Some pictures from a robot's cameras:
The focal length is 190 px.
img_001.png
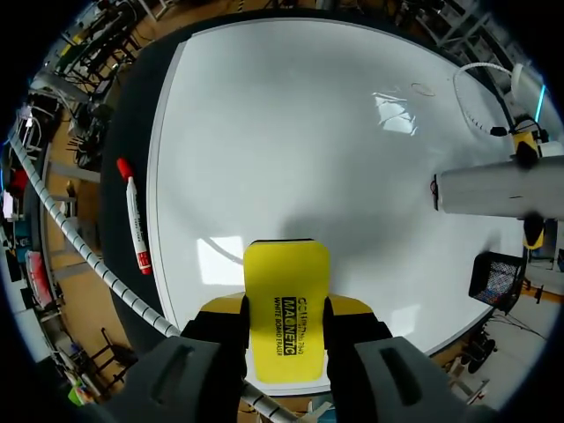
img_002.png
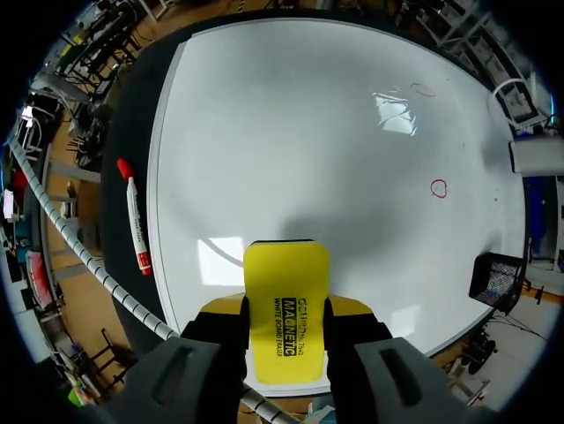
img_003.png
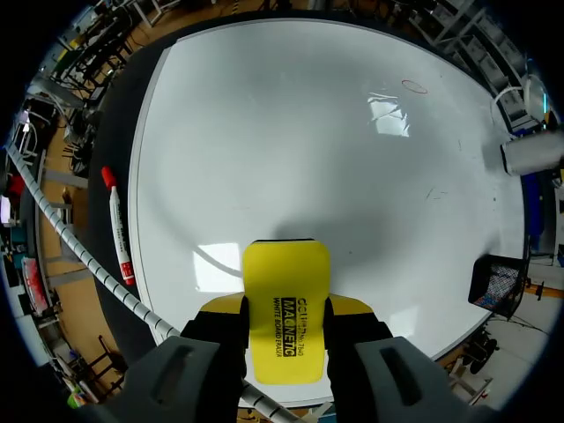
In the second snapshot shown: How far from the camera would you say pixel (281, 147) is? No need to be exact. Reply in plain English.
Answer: Approximately 18 centimeters.
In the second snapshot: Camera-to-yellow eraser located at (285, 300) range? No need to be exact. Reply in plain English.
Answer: Depth: 9 centimeters.
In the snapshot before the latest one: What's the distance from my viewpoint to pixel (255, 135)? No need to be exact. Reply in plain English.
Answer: Pixel (255, 135) sits about 18 centimeters away.
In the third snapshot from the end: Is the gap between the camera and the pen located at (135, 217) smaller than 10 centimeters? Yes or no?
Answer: No
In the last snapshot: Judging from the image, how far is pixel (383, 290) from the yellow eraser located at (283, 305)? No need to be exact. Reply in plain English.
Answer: approx 12 centimeters
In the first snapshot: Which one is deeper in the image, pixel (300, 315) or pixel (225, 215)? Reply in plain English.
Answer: It's pixel (225, 215).
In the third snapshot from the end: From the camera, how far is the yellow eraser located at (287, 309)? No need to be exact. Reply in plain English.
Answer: About 10 centimeters.
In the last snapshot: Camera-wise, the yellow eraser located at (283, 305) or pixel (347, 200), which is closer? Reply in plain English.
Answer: Going with the yellow eraser located at (283, 305).
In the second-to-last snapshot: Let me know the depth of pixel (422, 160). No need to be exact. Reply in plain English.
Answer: Approximately 18 centimeters.
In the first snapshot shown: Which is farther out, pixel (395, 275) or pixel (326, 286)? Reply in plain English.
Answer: My answer is pixel (395, 275).
